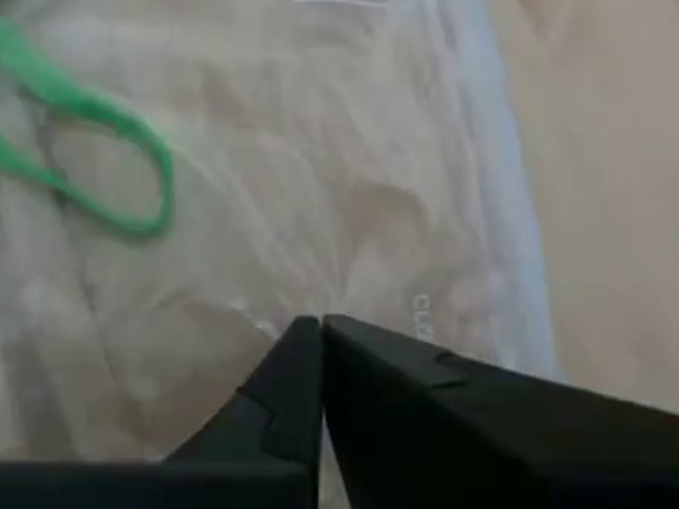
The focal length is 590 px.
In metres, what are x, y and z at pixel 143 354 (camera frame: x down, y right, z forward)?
(0.018, -0.035, 0.102)

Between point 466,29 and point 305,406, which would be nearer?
point 305,406

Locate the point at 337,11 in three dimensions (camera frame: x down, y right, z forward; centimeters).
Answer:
(-5.2, -0.1, 12.6)

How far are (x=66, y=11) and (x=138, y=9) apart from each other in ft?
0.047

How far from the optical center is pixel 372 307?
11.6 centimetres

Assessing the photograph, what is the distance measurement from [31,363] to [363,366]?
59 millimetres

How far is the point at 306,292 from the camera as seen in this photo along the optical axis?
11.2cm

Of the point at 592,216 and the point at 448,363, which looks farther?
the point at 592,216

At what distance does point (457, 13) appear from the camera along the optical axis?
0.439 ft

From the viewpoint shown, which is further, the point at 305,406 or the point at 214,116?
the point at 214,116

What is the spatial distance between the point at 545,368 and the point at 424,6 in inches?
3.20

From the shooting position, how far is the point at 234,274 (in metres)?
0.109

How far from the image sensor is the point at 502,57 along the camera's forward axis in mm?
135

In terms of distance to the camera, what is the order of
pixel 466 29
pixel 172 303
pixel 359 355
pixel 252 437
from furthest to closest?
1. pixel 466 29
2. pixel 172 303
3. pixel 359 355
4. pixel 252 437

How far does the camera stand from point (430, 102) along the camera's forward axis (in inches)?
5.00

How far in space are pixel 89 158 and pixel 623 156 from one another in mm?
117

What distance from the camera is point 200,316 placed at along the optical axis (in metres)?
0.106

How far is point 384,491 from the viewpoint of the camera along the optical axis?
6.0 cm

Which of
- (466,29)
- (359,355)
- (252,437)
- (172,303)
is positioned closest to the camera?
(252,437)

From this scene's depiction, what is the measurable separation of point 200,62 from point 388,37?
0.041m

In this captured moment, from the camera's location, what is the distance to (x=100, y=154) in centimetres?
10.7

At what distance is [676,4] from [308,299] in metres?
0.122

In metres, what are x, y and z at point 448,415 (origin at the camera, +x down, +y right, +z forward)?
(0.015, 0.010, 0.058)
